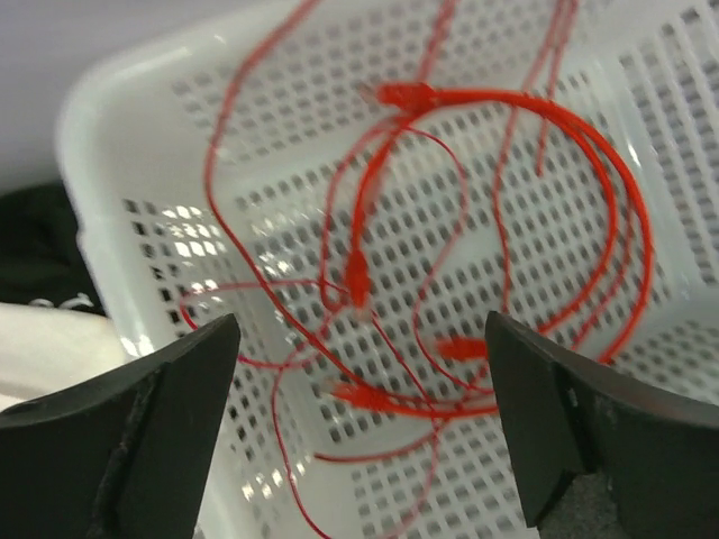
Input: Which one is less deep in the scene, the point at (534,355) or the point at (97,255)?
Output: the point at (534,355)
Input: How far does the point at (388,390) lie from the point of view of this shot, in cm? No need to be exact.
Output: 28cm
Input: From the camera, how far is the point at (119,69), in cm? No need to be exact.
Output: 18cm
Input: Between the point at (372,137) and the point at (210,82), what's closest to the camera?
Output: the point at (210,82)
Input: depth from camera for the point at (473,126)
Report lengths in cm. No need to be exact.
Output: 29cm
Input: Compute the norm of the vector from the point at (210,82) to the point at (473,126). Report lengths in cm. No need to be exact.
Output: 17cm
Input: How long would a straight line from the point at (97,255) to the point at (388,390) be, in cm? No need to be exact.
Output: 18cm
